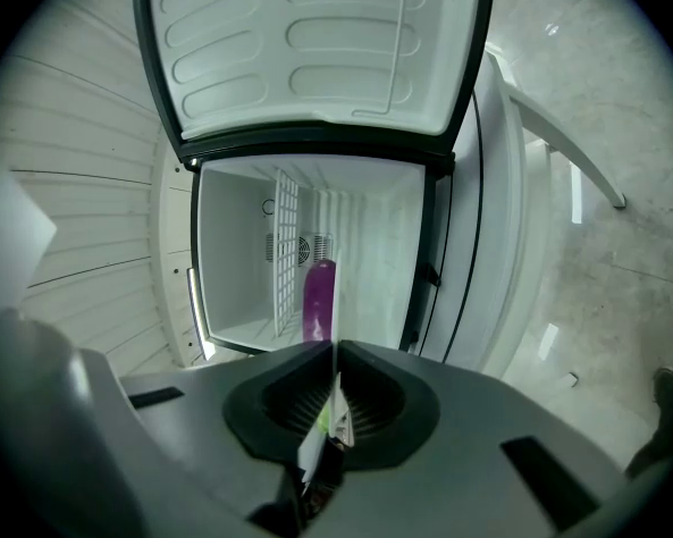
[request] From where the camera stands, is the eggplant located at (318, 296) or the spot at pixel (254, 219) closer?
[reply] the eggplant located at (318, 296)
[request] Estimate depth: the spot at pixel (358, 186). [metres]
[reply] 0.385 m
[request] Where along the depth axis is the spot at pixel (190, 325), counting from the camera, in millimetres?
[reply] 1859 mm
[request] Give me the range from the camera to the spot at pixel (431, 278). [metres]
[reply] 0.267 m
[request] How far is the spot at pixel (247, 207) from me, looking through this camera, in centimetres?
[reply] 41.8 cm
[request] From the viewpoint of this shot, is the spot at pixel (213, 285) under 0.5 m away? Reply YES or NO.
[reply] YES
